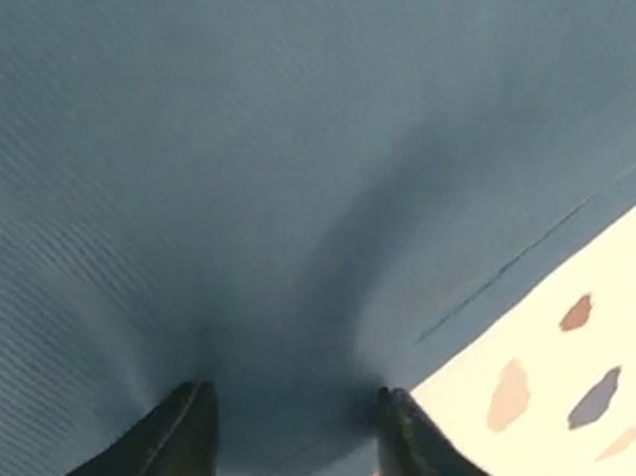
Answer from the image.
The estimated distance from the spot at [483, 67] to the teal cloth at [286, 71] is 3.8 centimetres.
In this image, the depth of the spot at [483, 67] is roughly 14.8 centimetres.
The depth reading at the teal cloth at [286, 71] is 13.5 centimetres.
